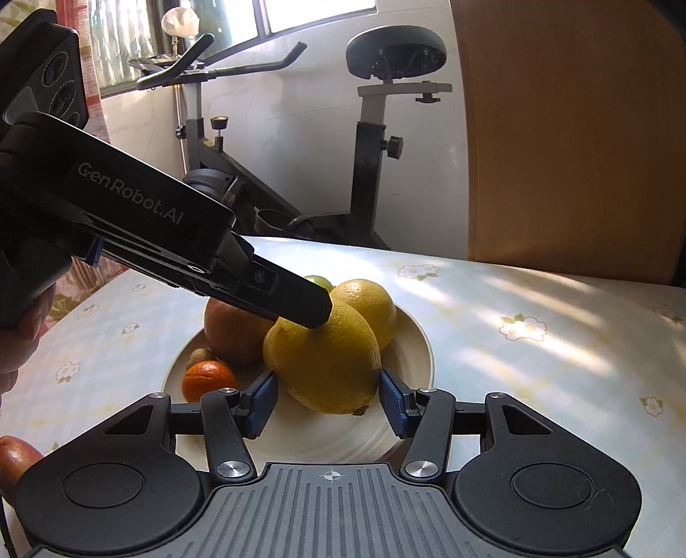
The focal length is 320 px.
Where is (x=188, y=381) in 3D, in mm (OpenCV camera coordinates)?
(-95, 54, 196)

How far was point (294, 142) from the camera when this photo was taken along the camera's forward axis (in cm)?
103.5

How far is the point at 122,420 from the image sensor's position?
66 mm

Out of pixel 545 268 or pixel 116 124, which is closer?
pixel 545 268

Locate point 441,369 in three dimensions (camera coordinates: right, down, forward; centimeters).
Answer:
(8.2, 5.0, 22.1)

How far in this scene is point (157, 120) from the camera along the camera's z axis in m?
1.039

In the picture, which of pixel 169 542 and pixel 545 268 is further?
pixel 545 268

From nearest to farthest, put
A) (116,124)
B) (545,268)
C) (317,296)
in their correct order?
(317,296), (545,268), (116,124)

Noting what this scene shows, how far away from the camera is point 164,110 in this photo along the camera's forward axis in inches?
41.47

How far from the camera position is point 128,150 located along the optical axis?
96.9 centimetres

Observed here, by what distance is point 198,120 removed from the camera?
0.816m

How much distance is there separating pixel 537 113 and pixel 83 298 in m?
0.989

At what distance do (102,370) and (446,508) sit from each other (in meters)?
0.356

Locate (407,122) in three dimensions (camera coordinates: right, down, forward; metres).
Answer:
(0.232, -0.529, 0.829)

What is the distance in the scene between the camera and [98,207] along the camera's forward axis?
0.206 ft

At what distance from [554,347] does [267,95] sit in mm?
1149

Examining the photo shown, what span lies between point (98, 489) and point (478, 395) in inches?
8.37

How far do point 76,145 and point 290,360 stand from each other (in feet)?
0.359

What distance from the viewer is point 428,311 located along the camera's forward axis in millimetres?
278

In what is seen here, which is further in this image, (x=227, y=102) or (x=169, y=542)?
(x=227, y=102)

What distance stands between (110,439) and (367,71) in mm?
673

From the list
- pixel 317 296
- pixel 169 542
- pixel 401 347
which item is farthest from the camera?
pixel 401 347

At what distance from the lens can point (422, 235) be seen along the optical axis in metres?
1.012
